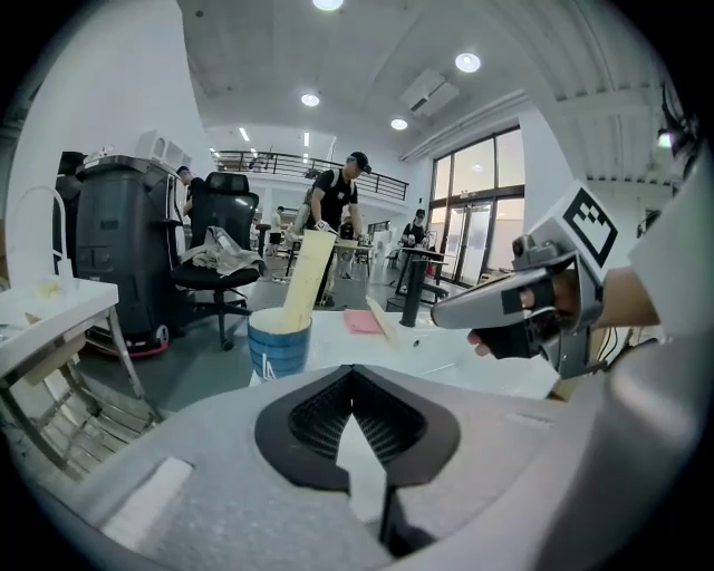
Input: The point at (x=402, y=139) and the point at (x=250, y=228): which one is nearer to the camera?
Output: point at (x=250, y=228)
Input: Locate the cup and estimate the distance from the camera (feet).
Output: (x=278, y=341), 0.6 feet
